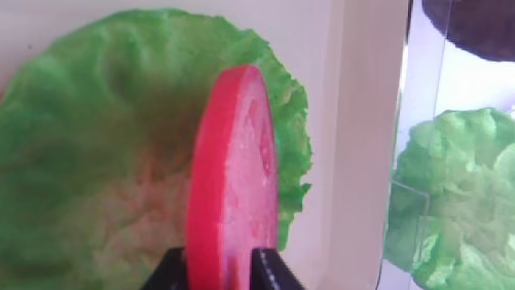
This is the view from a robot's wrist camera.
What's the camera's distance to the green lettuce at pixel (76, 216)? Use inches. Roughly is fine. 5
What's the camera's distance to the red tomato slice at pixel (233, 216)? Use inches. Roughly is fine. 4
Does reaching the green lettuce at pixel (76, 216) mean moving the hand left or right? left
